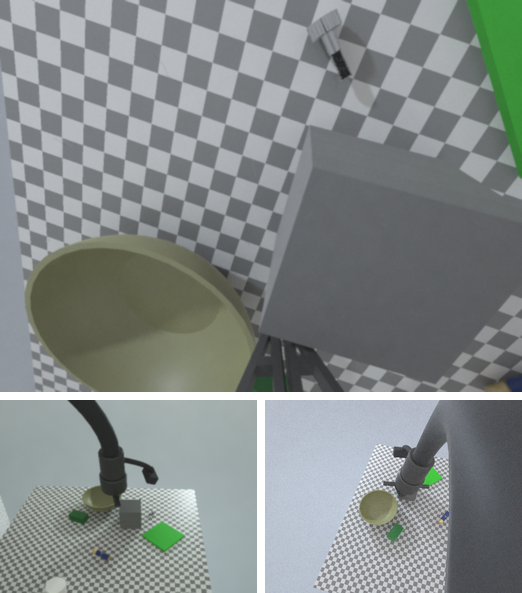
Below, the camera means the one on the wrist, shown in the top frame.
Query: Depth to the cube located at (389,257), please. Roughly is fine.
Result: approximately 7 cm
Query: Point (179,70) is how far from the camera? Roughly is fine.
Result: approximately 12 cm
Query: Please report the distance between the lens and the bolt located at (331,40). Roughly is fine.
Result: approximately 10 cm
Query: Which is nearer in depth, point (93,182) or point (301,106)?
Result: point (301,106)
